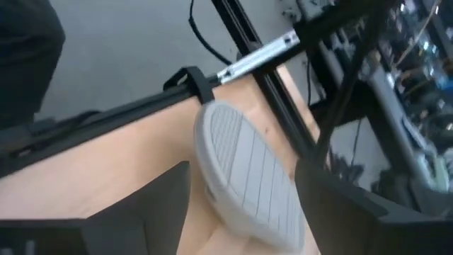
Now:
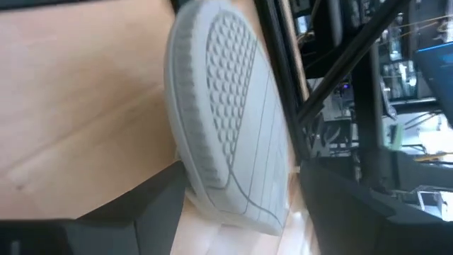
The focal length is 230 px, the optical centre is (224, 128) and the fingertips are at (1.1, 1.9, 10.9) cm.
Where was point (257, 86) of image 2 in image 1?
[245, 140]
